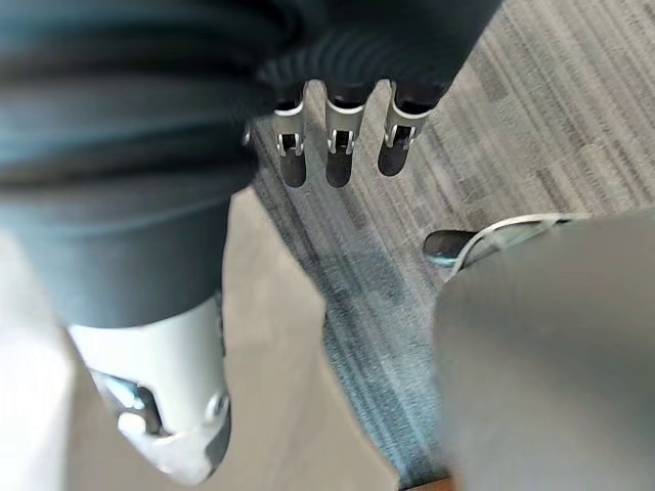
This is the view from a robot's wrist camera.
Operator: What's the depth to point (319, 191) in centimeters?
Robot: 64.6 centimeters
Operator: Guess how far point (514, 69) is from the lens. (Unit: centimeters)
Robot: 60.2 centimeters
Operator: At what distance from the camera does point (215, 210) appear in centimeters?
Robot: 6.2 centimeters
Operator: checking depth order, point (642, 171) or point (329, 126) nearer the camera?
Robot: point (329, 126)
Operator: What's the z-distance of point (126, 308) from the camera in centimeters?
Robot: 6.1 centimeters
